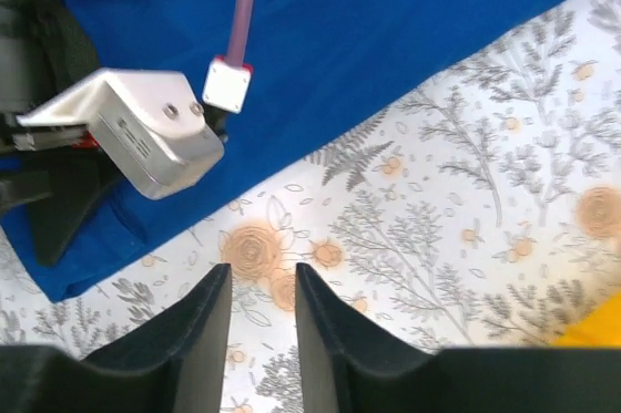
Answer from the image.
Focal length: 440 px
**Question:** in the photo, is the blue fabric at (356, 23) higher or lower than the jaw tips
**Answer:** higher

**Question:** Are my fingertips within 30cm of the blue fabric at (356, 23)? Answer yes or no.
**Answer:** yes

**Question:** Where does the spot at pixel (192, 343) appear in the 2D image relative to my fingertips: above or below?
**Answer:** below

